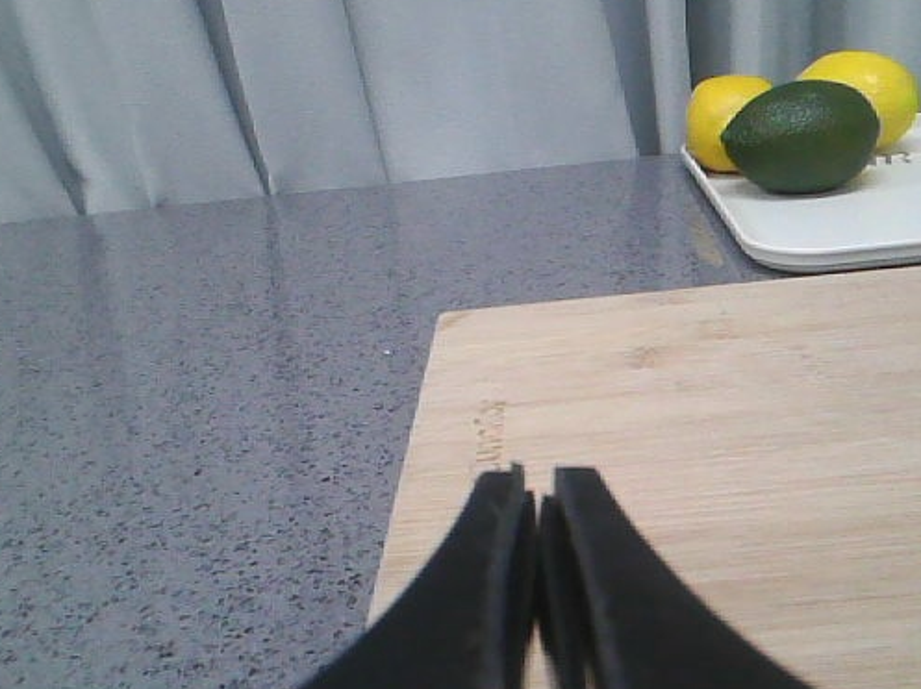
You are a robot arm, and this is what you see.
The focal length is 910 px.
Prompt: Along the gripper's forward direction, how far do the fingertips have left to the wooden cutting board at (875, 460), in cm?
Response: 12.1

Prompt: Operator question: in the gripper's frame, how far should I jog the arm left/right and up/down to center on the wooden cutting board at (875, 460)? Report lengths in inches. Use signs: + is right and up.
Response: [+3.7, -2.0]

